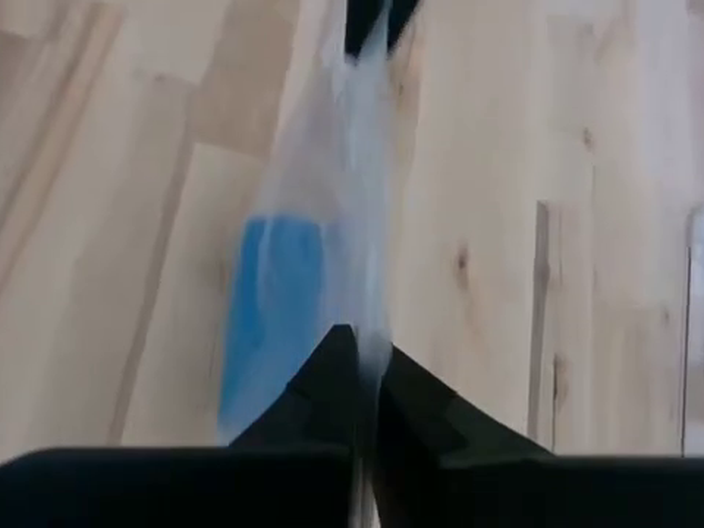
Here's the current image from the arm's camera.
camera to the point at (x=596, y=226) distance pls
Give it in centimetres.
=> The camera is 33.6 cm from the point at (x=596, y=226).
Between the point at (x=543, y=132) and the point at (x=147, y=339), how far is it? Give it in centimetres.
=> Approximately 29.0 cm.
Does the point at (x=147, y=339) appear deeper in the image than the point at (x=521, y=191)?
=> no
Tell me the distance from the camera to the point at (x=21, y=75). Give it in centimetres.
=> Its depth is about 24.6 cm.
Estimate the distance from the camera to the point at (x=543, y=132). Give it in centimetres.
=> Roughly 34.1 cm from the viewpoint.
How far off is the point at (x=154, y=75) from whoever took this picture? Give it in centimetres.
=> 26.9 cm or so.
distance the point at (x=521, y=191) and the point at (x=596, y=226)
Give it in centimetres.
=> Estimated: 5.9 cm.
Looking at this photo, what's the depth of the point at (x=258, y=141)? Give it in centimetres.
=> About 27.8 cm.
